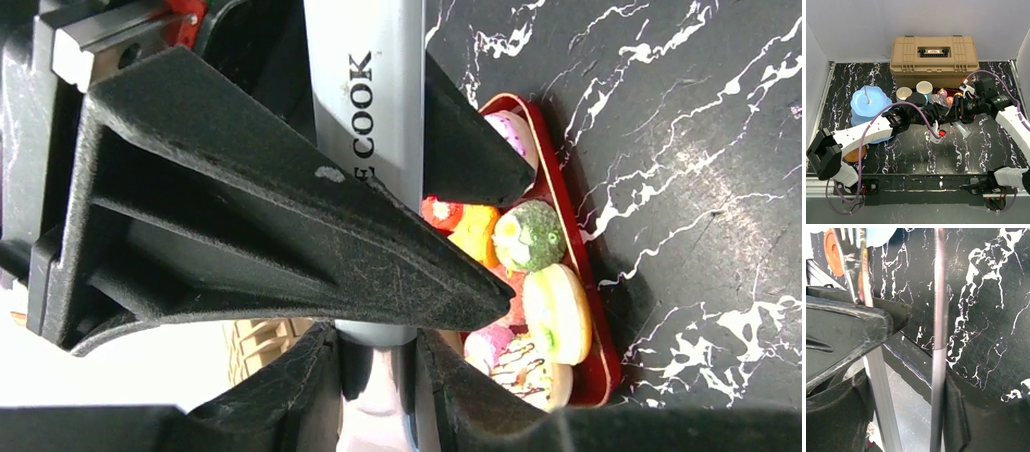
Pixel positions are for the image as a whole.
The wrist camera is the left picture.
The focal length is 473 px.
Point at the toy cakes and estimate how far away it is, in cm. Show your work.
Pixel: (529, 234)
Opposite edges: (493, 248), (561, 226)
Size in pixels = √((561 − 493)² + (248 − 226)²) = 71 px
True size ≈ 5.1 cm
Distance from the camera = focal length × true size ÷ size in pixels = 473 × 5.1 ÷ 71 = 34.0 cm
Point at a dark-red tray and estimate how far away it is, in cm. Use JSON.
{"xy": [598, 376], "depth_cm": 33.0}
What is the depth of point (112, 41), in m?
0.078
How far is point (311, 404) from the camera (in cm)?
8.6
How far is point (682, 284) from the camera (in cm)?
27.4
